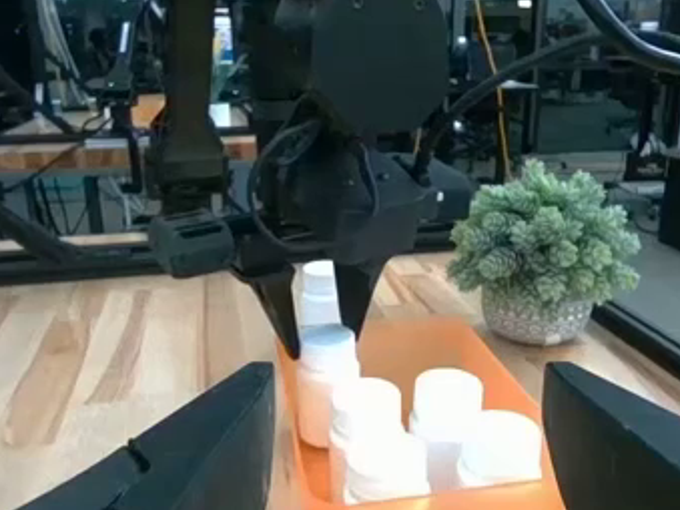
pixel 420,302 camera distance	0.651 meters.
lens-to-pixel 654,380 distance	0.485 meters.
pixel 360,306 camera range	0.410 meters.
pixel 129,324 distance from lens	0.616 meters.
depth of pixel 614,274	0.502 meters.
depth to pixel 342,394	0.337 meters.
pixel 392,169 z distance from camera	0.332 meters.
est. distance pixel 360,306 to pixel 129,324	0.296 meters.
